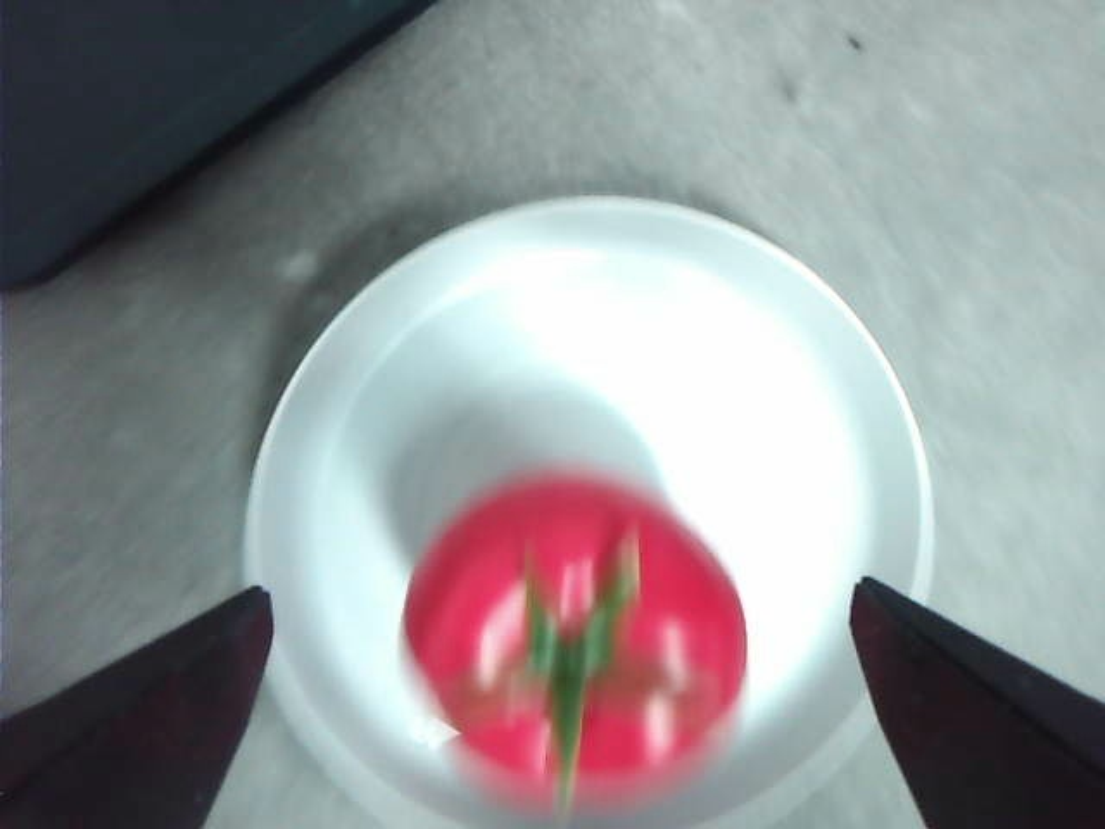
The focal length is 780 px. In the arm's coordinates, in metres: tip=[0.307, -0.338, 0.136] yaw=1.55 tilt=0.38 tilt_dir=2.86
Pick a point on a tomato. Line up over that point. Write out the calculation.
Tomato: pixel (577, 643)
Where the gripper would land: (550, 558)
Offset right in the picture ≈ 0.005 m
Offset up in the picture ≈ -0.017 m
Picture right, in the arm's axes = (cos(yaw), sin(yaw)) = (cos(1.55), sin(1.55)) = (0.021, 1.000)
Picture up, in the arm's axes = (-sin(yaw), cos(yaw)) = (-1.000, 0.021)
Move = offset right × picture right + offset up × picture up = 0.005 × (0.021, 1.000) + (-0.017) × (-1.000, 0.021) = (0.017, 0.005) m
Goal = tip + move = (0.307, -0.338) + (0.017, 0.005) = (0.324, -0.333) m
Length of the move = √(0.017² + 0.005²) = 0.018 m
Lined up before the move (within 0.02 m)? 0.018 < 0.02, so yes
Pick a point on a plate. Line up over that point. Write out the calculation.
Plate: pixel (689, 363)
Where the gripper would land: (550, 558)
Offset right in the picture ≈ 0.044 m
Offset up in the picture ≈ 0.045 m
Picture right, in the arm's axes = (cos(yaw), sin(yaw)) = (cos(1.55), sin(1.55)) = (0.021, 1.000)
Picture up, in the arm's axes = (-sin(yaw), cos(yaw)) = (-1.000, 0.021)
Move = offset right × picture right + offset up × picture up = 0.044 × (0.021, 1.000) + 0.045 × (-1.000, 0.021) = (-0.044, 0.045) m
Goal = tip + move = (0.307, -0.338) + (-0.044, 0.045) = (0.263, -0.293) m
Length of the move = √((-0.044)² + 0.045²) = 0.063 m
Lined up before the move (within 0.02 m)? 0.063 ≥ 0.02, so no
